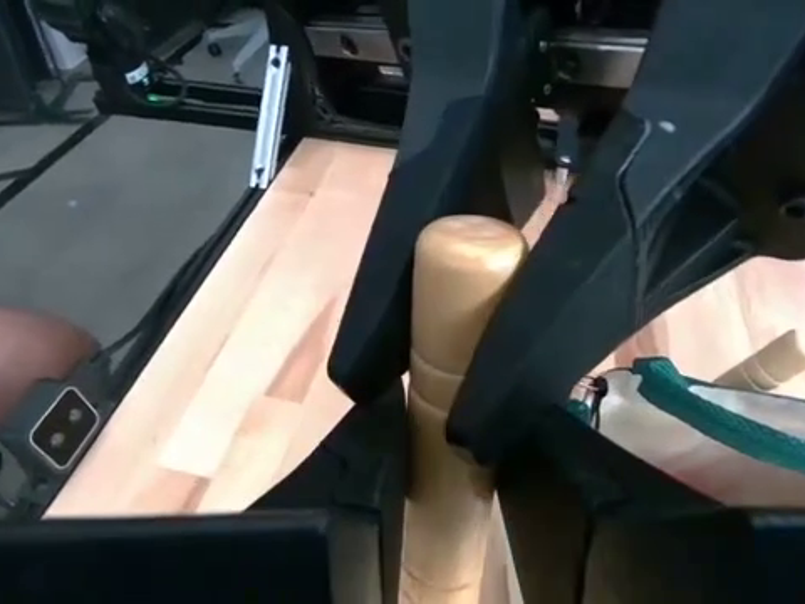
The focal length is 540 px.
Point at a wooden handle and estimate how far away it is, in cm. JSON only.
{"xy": [785, 358], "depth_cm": 23.0}
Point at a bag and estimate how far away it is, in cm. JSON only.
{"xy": [767, 450], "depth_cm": 18.2}
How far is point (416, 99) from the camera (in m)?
0.10
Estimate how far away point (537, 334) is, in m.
0.07
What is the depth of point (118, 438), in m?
0.39
